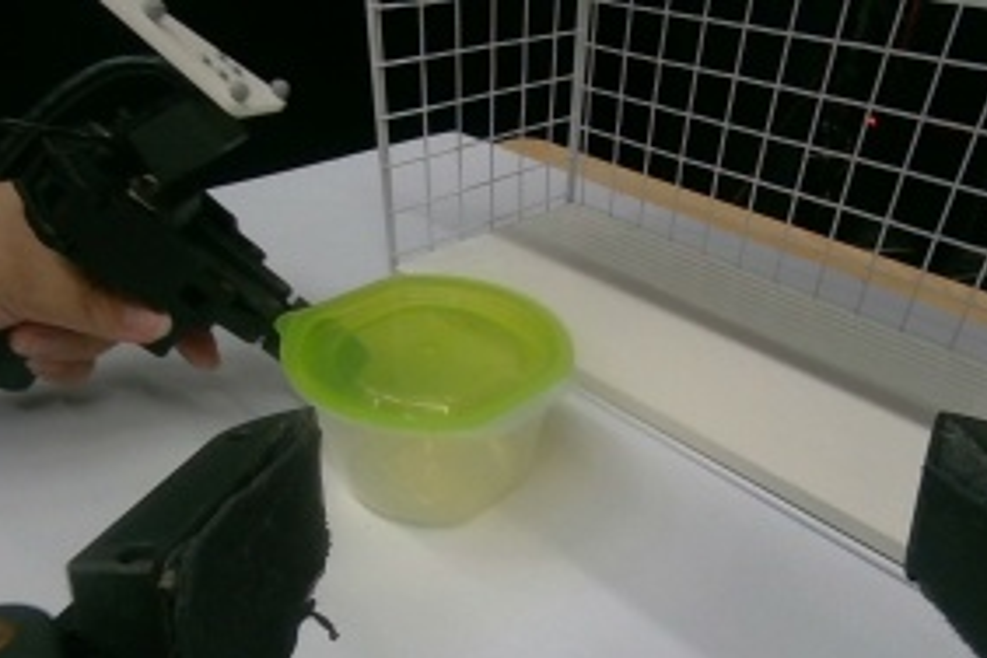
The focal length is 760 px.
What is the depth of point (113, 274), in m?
0.282
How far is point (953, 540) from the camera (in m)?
0.087
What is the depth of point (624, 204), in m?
0.555
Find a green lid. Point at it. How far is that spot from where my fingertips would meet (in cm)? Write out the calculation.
Where the fingertips would meet: pixel (601, 463), depth ≈ 11.2 cm
Green lid: pixel (421, 355), depth ≈ 32.8 cm
Ahead = object depth - fingertip depth = 32.8 - 11.2 = 21.6 cm
Right of the fingertips ≈ -6.0 cm
Down from the fingertips ≈ -3.4 cm
Total distance = √(ahead² + right² + down²) = √(21.6² + (-6.0)² + (-3.4)²) = 22.7 cm
